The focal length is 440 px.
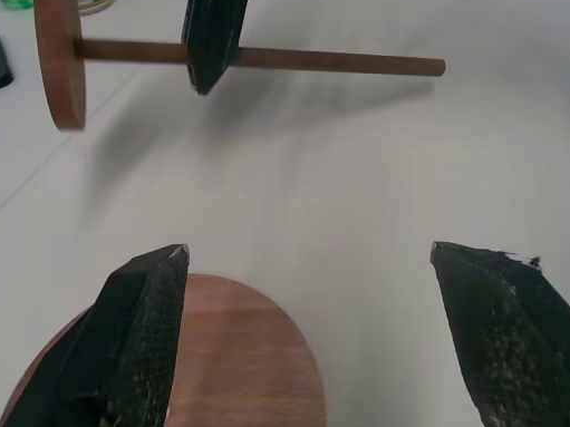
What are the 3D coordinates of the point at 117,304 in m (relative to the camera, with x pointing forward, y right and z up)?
(0.068, -0.026, -0.014)

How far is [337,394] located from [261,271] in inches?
2.96

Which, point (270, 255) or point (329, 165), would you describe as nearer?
point (270, 255)

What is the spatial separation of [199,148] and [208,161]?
0.017 metres

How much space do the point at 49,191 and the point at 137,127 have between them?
81mm

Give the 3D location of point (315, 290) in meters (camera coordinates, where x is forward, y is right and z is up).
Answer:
(0.222, 0.015, -0.039)

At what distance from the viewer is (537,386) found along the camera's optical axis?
2.53 inches

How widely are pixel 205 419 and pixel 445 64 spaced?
277 mm

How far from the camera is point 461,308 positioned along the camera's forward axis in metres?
0.088

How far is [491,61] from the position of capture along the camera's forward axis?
335 mm

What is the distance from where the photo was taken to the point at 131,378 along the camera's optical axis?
63mm

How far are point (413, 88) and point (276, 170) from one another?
0.123 metres

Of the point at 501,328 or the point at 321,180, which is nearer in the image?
the point at 501,328

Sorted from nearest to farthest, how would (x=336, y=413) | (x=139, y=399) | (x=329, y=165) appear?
(x=139, y=399), (x=336, y=413), (x=329, y=165)

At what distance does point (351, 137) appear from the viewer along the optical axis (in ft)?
0.983

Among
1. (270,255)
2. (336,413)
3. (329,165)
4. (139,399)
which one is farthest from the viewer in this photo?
(329,165)

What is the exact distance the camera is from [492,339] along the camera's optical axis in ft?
0.248

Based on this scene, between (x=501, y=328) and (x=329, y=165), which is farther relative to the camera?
(x=329, y=165)

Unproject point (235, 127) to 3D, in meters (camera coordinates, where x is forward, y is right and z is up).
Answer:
(0.324, -0.036, 0.063)

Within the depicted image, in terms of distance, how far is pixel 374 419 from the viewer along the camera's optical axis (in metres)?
0.178

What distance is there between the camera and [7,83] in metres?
0.417

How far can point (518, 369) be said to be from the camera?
69 millimetres

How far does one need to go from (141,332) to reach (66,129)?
213mm
